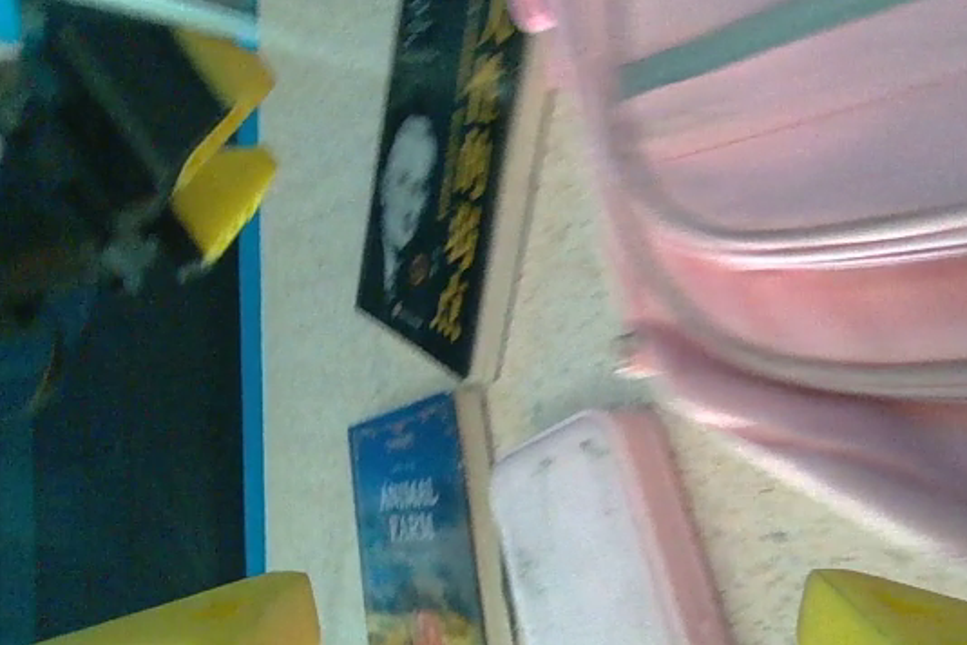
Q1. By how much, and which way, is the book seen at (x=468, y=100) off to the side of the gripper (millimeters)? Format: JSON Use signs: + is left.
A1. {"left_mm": 43}

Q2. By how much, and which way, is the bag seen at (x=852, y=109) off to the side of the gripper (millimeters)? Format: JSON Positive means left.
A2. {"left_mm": -62}

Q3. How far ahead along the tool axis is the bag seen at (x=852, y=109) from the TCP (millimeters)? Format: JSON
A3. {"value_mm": 85}

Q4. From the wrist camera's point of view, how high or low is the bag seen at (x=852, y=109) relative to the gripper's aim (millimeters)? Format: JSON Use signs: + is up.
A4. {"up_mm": 51}

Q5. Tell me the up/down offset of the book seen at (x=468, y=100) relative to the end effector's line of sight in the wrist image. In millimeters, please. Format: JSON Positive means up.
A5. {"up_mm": 24}

